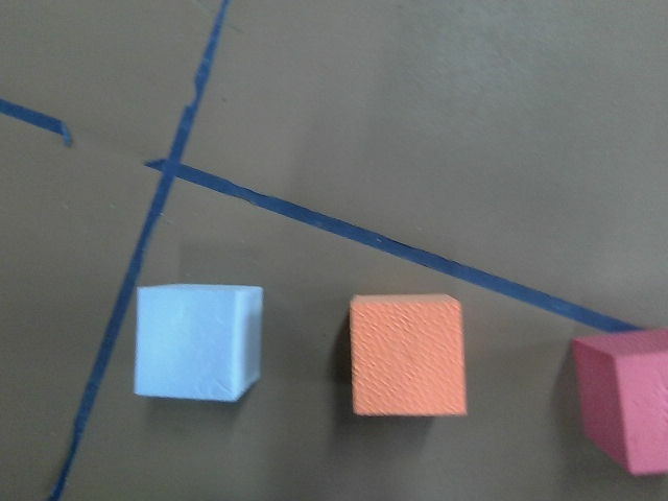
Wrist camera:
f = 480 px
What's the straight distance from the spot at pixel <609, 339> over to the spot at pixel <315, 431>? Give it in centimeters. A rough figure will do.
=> 19
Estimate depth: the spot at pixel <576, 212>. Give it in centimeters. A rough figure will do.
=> 31
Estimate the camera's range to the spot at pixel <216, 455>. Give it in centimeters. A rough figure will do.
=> 33
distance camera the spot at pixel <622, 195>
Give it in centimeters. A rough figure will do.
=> 31
